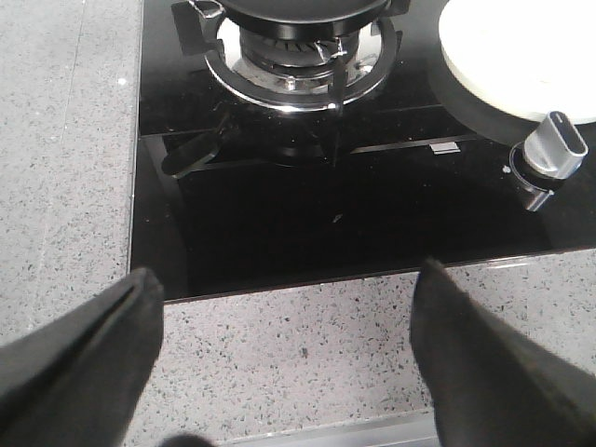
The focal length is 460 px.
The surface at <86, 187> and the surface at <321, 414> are 23.3 cm apart.
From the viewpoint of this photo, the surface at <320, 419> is 25.9 cm away.
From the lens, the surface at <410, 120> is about 38.2 cm away.
